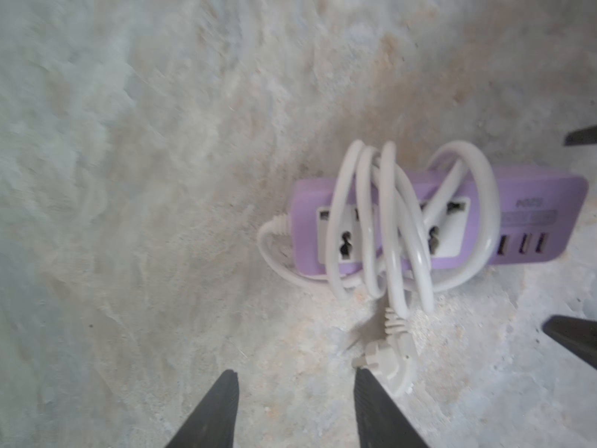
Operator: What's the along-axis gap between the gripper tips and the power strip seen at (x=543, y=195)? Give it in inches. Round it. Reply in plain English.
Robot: Moving straight along its axis, the tool tip reaches the level of the power strip seen at (x=543, y=195) after 2 inches.
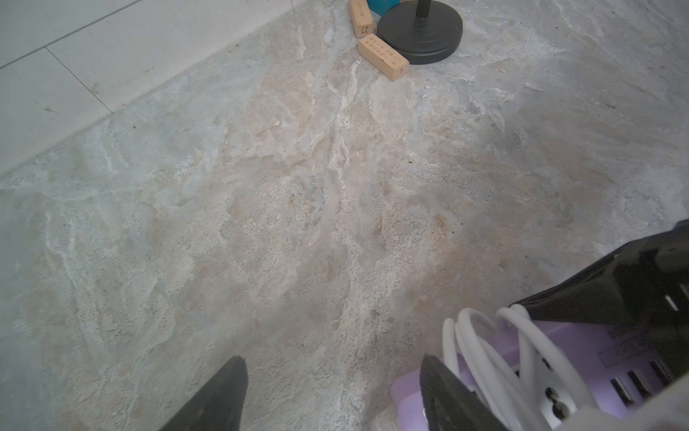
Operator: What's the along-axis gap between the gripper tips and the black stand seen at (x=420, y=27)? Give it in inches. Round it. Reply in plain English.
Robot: Moving straight along its axis, the tool tip reaches the level of the black stand seen at (x=420, y=27) after 13 inches.
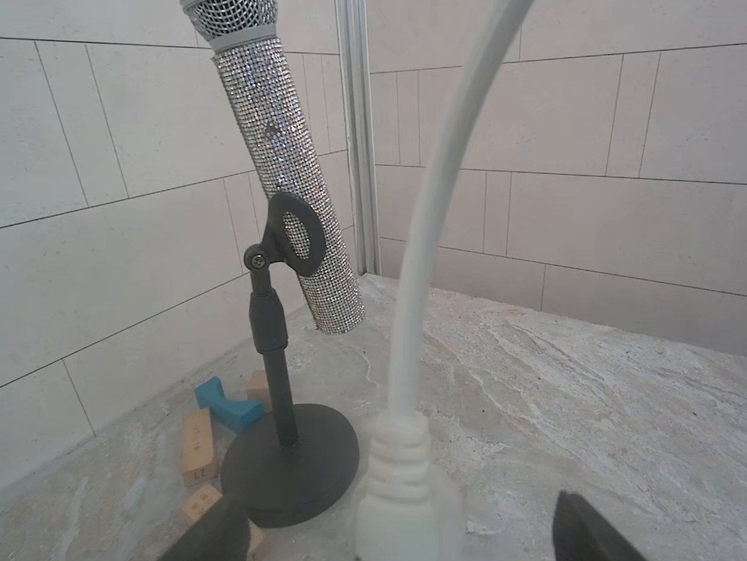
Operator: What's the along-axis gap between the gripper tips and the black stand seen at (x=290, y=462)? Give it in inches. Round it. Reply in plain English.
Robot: Moving straight along its axis, the tool tip reaches the level of the black stand seen at (x=290, y=462) after 7 inches.
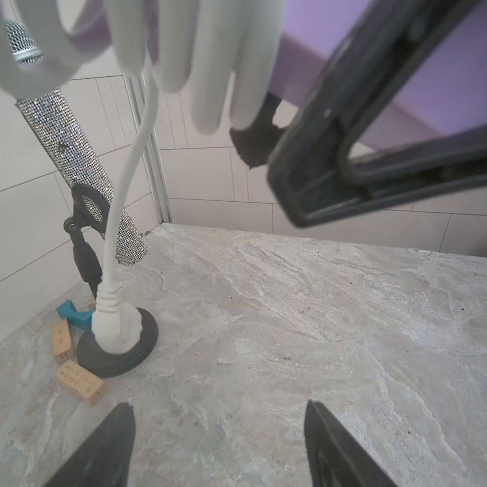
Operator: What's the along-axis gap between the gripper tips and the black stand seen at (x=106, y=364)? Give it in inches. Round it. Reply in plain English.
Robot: Moving straight along its axis, the tool tip reaches the level of the black stand seen at (x=106, y=364) after 7 inches.
